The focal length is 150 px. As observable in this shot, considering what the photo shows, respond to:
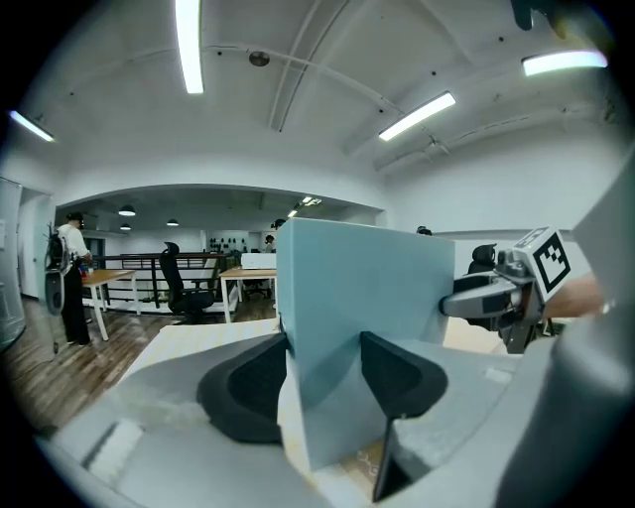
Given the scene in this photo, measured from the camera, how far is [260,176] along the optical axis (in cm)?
224.2

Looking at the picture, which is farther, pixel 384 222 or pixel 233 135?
pixel 384 222

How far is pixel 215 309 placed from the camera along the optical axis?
2.099m

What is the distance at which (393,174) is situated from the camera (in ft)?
10.582

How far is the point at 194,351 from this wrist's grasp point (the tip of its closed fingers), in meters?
0.507

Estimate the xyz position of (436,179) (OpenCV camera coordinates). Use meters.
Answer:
(2.226, -1.616, 2.341)

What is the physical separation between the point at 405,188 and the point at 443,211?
1.062m

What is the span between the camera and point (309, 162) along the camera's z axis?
8.493 feet

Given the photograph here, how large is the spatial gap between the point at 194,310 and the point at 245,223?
16.504ft

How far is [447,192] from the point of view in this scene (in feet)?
7.183

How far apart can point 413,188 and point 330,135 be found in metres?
2.078

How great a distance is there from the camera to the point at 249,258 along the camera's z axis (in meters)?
2.167

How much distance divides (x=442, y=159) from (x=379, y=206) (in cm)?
170.3

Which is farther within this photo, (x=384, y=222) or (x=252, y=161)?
(x=384, y=222)

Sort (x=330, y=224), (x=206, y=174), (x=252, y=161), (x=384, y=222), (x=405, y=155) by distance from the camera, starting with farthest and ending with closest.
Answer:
1. (x=384, y=222)
2. (x=405, y=155)
3. (x=252, y=161)
4. (x=206, y=174)
5. (x=330, y=224)

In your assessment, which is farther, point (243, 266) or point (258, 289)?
point (258, 289)

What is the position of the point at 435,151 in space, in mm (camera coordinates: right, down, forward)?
(2177, -2138, 2134)

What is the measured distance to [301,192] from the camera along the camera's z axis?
8.496ft

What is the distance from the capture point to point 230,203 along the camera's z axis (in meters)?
5.361

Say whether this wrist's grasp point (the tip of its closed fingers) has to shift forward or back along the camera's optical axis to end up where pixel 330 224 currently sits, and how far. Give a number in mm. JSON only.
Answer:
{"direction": "back", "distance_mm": 20}

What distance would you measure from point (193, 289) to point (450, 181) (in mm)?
4488

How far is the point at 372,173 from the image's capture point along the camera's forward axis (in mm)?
3239

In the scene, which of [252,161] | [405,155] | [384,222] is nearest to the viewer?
[252,161]

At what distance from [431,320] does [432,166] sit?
11.918ft

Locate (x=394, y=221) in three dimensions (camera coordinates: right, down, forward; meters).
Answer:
(1.705, -0.935, 3.353)

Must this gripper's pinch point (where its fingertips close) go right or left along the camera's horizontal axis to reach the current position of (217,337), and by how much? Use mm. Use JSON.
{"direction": "left", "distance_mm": 377}

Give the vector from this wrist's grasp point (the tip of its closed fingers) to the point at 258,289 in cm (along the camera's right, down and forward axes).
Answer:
(-148.5, 60.1, 311.6)
